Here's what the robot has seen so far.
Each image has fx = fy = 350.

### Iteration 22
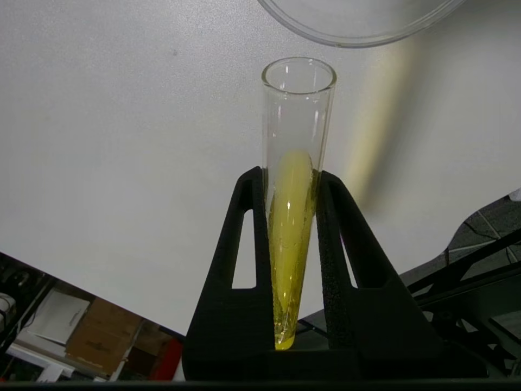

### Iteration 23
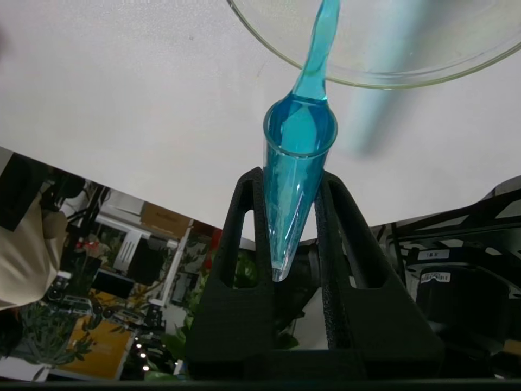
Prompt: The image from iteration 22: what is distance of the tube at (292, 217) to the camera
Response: ~12.2 centimetres

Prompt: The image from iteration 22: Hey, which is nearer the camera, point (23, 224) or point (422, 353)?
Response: point (422, 353)

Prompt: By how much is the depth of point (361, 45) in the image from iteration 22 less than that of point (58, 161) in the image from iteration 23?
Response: 37.3 centimetres

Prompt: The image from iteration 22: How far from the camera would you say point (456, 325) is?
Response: ~32.9 centimetres

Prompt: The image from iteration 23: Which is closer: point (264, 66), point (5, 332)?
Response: point (264, 66)

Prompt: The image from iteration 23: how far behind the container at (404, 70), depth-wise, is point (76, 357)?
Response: ~314.5 centimetres

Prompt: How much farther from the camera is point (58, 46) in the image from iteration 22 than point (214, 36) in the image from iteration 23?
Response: 3.4 centimetres

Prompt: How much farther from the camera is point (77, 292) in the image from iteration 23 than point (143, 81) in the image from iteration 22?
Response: 233.9 centimetres

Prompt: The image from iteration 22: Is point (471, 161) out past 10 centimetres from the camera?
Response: yes

